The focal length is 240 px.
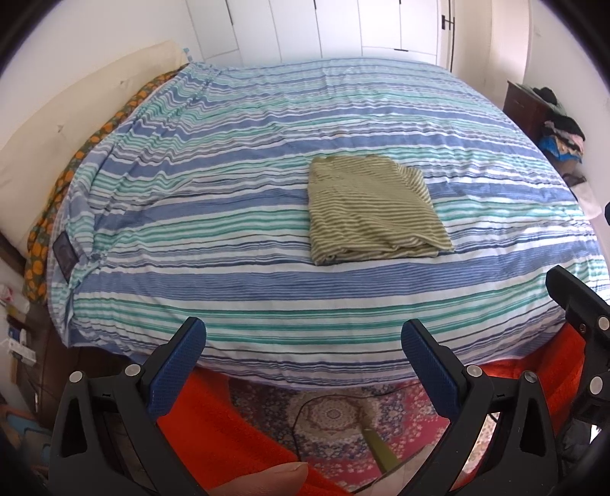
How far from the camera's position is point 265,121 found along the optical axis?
2.276 ft

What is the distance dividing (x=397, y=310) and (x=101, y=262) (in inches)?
25.67

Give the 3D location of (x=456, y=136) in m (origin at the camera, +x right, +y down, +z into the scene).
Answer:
(0.458, -0.345, 0.528)

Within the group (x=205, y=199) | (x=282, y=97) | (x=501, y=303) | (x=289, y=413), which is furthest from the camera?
(x=282, y=97)

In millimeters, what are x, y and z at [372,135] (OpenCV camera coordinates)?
(188, -316, 562)

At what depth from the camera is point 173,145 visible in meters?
0.66

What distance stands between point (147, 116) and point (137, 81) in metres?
0.42

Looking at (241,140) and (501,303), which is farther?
(241,140)

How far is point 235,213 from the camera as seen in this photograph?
0.46 meters

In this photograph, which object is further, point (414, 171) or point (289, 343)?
point (414, 171)

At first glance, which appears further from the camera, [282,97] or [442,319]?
[282,97]

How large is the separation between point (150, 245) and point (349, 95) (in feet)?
2.74

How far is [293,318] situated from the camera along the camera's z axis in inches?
12.76

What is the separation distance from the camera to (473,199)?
391 millimetres

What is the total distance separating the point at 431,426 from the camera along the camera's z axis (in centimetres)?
51.8

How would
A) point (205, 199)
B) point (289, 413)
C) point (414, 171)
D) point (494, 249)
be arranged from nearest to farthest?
point (494, 249) < point (414, 171) < point (205, 199) < point (289, 413)

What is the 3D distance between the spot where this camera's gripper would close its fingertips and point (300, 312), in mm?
203

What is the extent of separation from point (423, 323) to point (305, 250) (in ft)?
0.71

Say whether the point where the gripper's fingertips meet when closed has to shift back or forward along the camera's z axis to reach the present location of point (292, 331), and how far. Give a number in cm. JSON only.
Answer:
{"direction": "forward", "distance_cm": 18.6}

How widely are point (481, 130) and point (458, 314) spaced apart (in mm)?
692

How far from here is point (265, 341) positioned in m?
0.31

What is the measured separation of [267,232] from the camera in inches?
16.50

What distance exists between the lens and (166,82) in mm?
825

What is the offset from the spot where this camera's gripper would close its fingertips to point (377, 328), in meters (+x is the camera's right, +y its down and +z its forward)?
(0.102, 0.068, 0.167)

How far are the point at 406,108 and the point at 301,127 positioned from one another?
1.263 feet

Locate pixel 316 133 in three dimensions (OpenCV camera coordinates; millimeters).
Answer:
(40, -332, 602)

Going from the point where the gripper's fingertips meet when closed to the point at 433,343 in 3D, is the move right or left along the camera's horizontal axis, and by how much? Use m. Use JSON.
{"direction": "right", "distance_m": 0.060}
